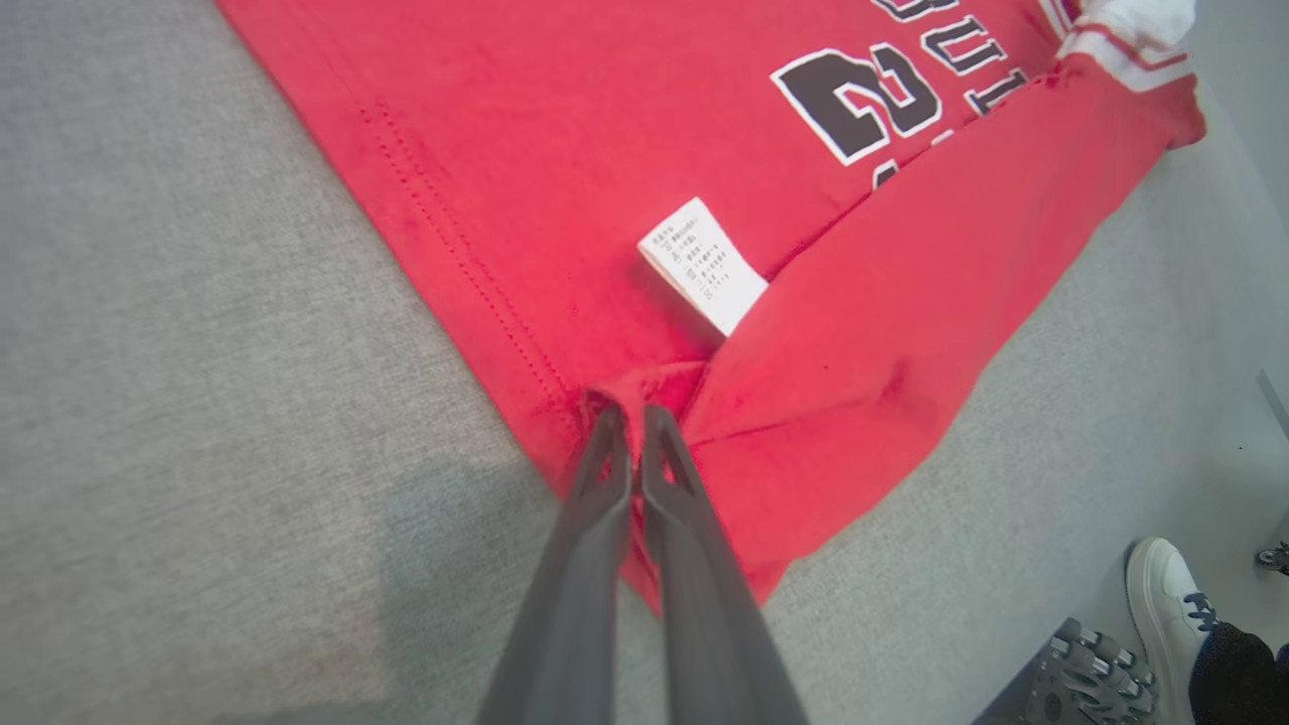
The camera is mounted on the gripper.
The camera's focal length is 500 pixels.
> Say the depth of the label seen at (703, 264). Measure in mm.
Close to 131 mm.
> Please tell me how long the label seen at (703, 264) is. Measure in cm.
3.3 cm or so.
